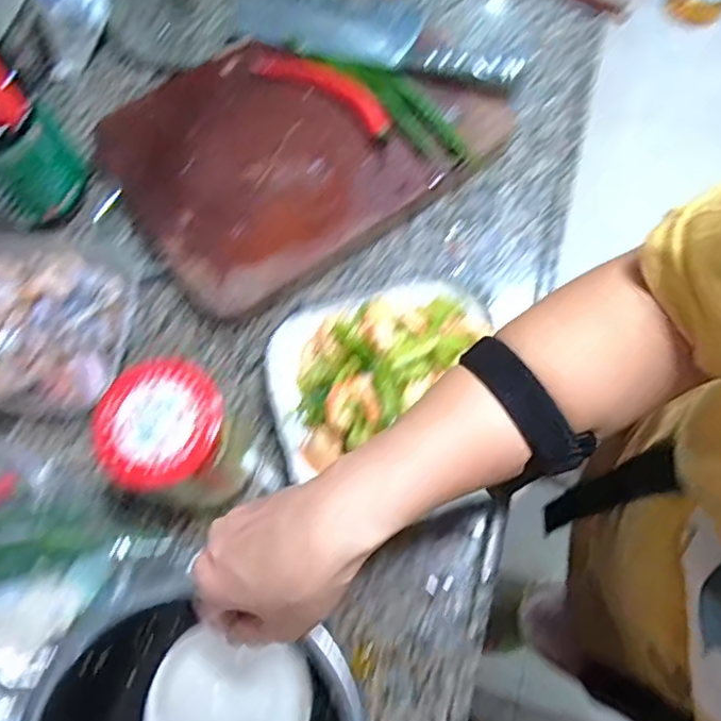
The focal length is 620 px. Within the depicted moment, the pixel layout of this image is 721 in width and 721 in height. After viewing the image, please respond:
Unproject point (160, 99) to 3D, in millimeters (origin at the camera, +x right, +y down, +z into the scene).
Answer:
(-203, -264, 631)

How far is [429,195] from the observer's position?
599 mm

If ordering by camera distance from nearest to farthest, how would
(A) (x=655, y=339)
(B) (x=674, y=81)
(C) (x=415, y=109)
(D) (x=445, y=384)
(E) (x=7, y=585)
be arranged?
1. (A) (x=655, y=339)
2. (D) (x=445, y=384)
3. (E) (x=7, y=585)
4. (C) (x=415, y=109)
5. (B) (x=674, y=81)

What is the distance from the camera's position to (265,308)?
22.65 inches

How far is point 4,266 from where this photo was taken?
1.920 ft

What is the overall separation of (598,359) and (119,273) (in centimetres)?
44.1

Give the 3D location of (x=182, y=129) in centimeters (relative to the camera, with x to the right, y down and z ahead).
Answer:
(-17.8, -23.2, 62.4)

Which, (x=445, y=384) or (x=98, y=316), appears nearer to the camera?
(x=445, y=384)

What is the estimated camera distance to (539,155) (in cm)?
63.6

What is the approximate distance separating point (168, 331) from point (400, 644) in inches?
13.40

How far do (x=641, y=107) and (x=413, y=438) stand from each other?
224.2 cm

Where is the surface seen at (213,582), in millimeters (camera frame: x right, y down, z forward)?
(-74, 111, 311)

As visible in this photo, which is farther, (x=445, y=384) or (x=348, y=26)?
(x=348, y=26)

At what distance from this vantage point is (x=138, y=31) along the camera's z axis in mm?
689

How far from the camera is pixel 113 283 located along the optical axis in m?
0.563

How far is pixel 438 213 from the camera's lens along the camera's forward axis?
0.611 m

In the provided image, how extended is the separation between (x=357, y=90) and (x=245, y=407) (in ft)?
1.085

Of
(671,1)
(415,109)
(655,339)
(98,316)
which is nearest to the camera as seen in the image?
(655,339)

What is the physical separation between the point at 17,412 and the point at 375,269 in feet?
1.099

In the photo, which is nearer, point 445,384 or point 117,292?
point 445,384

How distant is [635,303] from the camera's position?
280 mm

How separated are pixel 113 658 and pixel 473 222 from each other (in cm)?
48.8

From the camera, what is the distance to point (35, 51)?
66.3 cm
